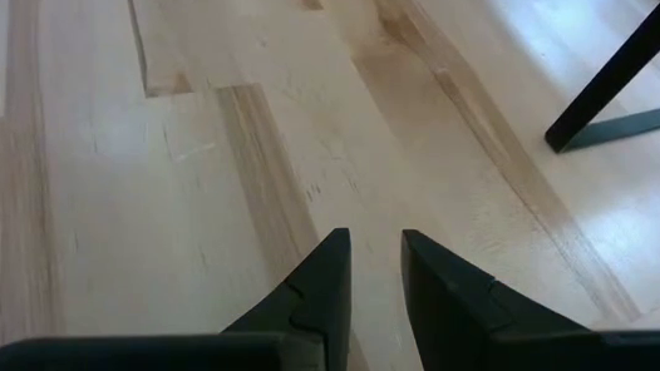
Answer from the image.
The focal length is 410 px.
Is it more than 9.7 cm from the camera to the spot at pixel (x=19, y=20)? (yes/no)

Yes.

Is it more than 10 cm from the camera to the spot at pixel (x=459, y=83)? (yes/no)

Yes.

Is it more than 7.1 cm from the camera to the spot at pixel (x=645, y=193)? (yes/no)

Yes.

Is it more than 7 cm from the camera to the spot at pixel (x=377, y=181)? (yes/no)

Yes.

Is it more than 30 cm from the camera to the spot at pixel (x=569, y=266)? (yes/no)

No.

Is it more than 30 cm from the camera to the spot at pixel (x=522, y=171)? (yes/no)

No.

